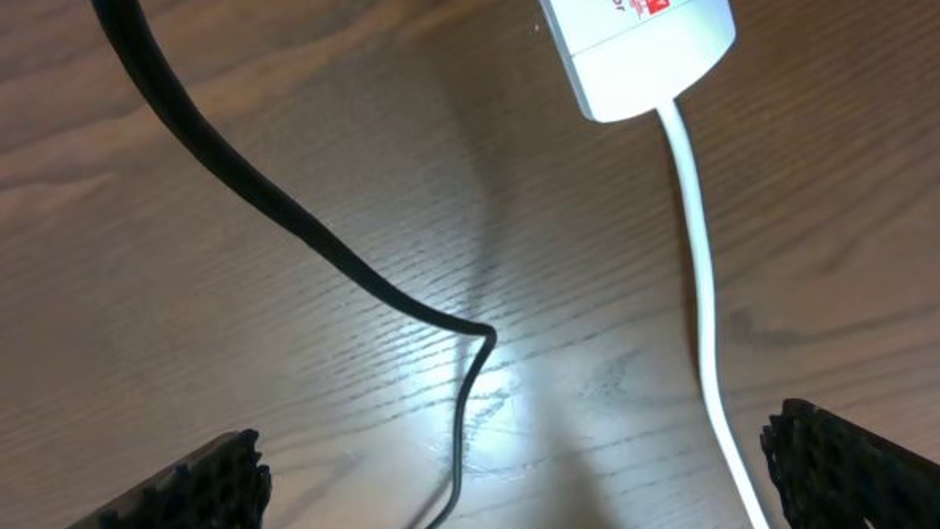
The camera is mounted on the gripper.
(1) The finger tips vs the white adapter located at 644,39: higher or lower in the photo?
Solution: The finger tips are lower in the photo.
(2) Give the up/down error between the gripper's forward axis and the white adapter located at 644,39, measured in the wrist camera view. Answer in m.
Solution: Around 0.072 metres up, I think.
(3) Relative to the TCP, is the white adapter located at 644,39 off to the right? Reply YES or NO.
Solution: YES
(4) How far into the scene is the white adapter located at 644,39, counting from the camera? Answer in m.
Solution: 0.191 metres or so.
